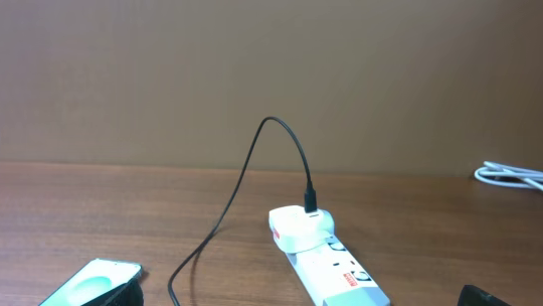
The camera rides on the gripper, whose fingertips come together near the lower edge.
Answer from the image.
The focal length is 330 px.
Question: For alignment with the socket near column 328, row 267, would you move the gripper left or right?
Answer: Right

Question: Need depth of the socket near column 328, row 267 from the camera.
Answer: 0.354 m

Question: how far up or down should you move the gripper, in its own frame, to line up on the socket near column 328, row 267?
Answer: Down 0.162 m

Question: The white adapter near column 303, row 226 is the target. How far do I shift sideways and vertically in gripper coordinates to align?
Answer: Right 0.003 m, then down 0.130 m

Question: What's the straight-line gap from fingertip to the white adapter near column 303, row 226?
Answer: 0.274 m

